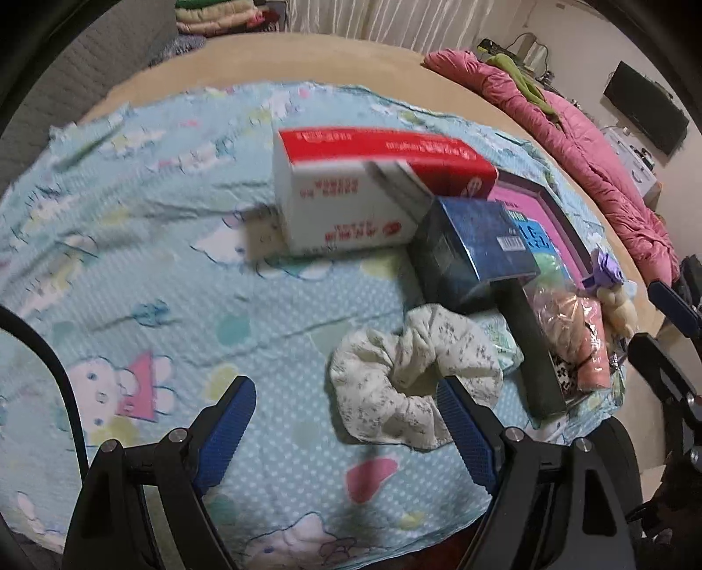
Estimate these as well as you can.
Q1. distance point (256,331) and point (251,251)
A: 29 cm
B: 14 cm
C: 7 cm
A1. C

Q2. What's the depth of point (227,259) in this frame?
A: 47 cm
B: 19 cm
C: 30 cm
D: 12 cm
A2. B

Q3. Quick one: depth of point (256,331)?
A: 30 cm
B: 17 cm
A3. B

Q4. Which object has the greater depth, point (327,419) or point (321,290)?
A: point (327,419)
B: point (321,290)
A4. B

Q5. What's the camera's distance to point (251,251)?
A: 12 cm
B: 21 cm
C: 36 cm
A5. B

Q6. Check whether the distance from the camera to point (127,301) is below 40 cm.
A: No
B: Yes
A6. B

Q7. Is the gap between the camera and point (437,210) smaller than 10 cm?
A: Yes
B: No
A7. B

